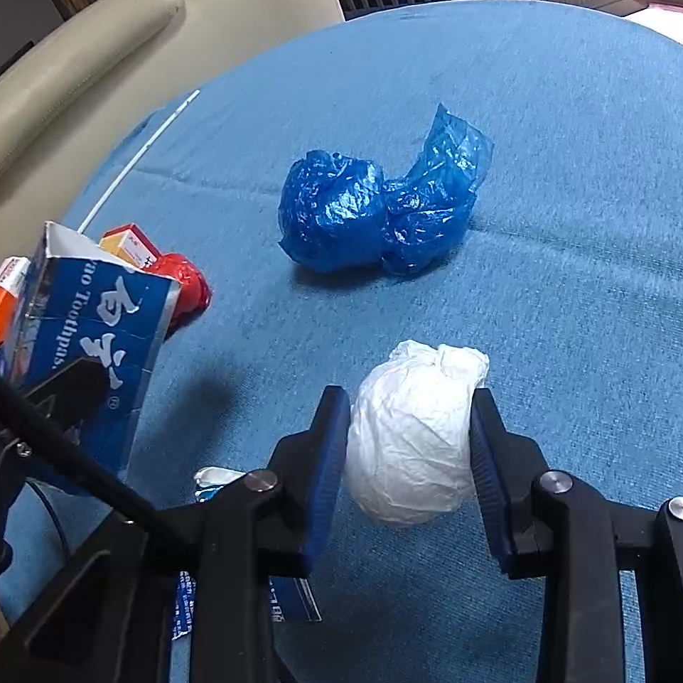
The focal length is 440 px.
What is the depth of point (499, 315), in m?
0.213
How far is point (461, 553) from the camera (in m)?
0.149
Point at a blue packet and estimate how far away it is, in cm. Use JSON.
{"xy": [289, 595], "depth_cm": 15.1}
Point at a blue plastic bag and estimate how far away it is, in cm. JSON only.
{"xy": [345, 216], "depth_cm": 21.8}
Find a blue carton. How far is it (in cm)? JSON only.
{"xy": [84, 303], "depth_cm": 11.2}
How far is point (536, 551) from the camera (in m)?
0.065
